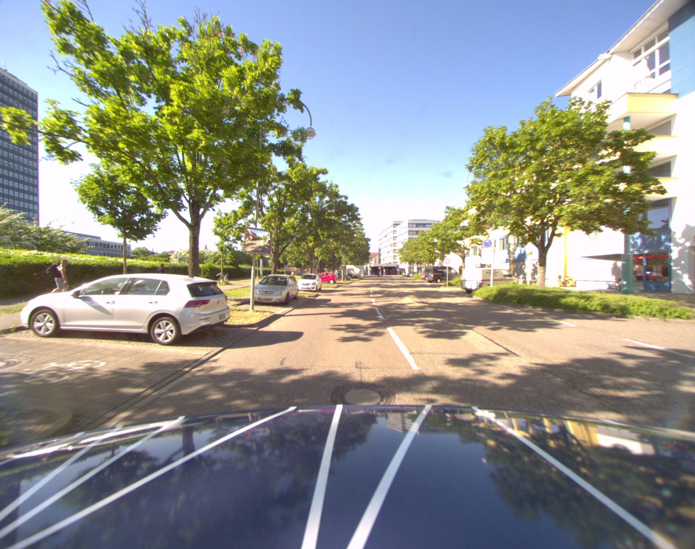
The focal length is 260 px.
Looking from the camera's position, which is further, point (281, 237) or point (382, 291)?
point (382, 291)

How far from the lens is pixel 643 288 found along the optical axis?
19511 mm

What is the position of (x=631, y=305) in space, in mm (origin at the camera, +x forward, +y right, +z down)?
(9987, 10446, 1148)

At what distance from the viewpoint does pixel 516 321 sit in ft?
31.3

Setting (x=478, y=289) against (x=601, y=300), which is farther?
(x=478, y=289)

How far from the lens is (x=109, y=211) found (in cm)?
1163

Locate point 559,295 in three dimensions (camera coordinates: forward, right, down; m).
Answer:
(12.97, 10.17, 0.99)

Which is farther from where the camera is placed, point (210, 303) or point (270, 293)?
point (270, 293)

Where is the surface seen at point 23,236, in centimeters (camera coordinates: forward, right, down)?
(2422, -3101, -364)

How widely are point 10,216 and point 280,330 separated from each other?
3215 cm

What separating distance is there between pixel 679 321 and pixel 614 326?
2.19 m

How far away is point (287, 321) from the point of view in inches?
373

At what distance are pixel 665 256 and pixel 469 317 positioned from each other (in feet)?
80.0

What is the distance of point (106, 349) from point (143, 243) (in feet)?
29.8

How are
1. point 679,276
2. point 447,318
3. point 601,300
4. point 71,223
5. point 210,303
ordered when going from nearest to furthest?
1. point 210,303
2. point 447,318
3. point 601,300
4. point 679,276
5. point 71,223

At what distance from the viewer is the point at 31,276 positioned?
11094 mm

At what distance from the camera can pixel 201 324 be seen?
5527mm

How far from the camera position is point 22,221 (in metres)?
23.0

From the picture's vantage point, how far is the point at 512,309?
12.9 m

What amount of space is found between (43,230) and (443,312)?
3836 centimetres

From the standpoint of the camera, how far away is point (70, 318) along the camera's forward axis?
531cm

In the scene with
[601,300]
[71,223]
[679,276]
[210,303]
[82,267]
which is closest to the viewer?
[210,303]

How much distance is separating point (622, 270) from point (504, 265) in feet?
57.8
